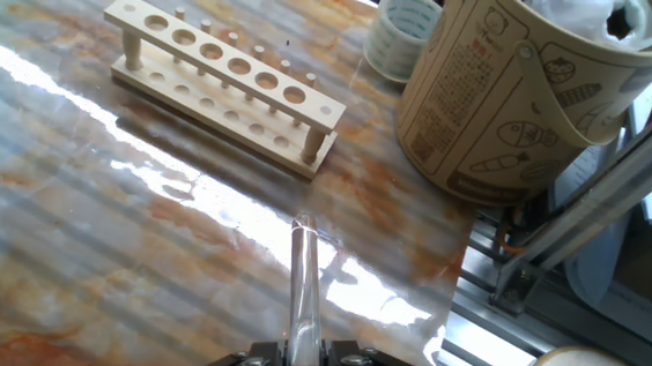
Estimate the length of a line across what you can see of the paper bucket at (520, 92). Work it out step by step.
True size ≈ 21.8 cm
Opposite edges: (401, 102), (631, 102)
Apparent size = 631 - 401 = 230 px
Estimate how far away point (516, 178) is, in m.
0.527
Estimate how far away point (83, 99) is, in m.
0.521
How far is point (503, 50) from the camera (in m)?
0.429
